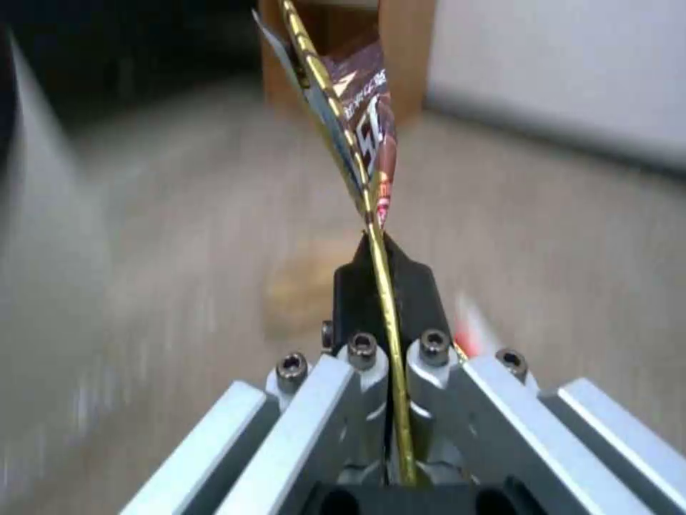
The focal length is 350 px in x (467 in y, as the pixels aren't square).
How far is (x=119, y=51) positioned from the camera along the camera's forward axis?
0.799m

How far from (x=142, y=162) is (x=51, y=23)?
0.278 meters

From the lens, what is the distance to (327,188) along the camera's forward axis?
0.829 metres

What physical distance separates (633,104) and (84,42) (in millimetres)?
1264

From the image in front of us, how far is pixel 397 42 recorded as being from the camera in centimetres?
90.2

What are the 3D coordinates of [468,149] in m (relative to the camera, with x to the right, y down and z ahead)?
(0.366, -0.240, 1.029)

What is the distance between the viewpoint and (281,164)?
0.926 meters

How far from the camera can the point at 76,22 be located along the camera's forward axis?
71.7 cm

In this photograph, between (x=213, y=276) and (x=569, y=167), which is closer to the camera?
(x=213, y=276)

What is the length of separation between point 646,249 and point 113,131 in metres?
1.279

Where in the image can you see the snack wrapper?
(361, 136)

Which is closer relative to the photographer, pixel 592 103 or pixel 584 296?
pixel 584 296

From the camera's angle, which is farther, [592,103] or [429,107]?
[429,107]

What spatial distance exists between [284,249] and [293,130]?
1.535 feet

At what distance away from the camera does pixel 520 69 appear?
0.954m

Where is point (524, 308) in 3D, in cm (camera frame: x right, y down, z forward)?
(30.9, 6.5, 59.7)

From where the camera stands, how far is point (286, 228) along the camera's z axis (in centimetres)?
72.7

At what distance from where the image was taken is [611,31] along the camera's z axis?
0.831 metres
